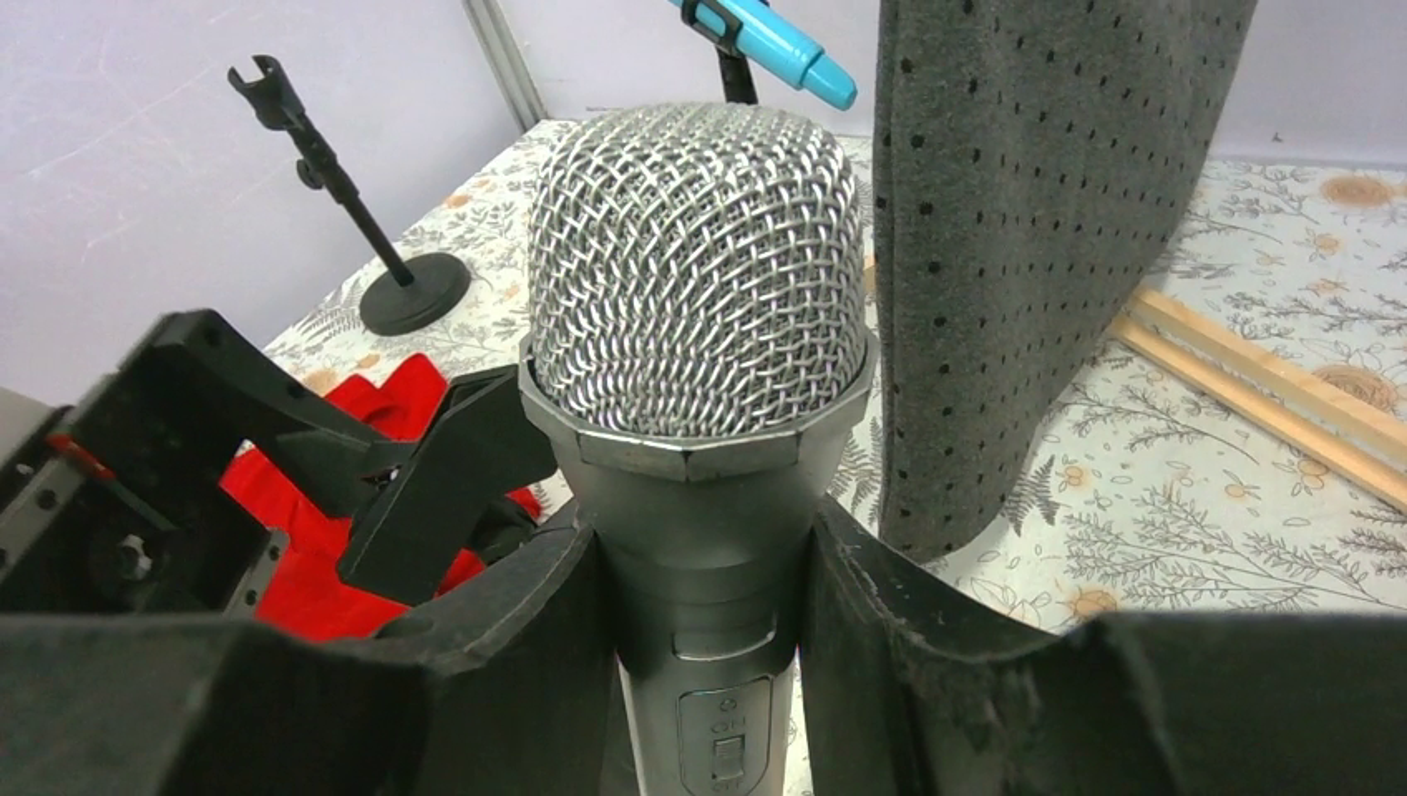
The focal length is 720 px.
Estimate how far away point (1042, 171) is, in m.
0.272
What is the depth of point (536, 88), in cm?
94.3
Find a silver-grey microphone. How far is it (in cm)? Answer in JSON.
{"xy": [701, 347], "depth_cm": 8.6}
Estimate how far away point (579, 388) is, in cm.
9.1
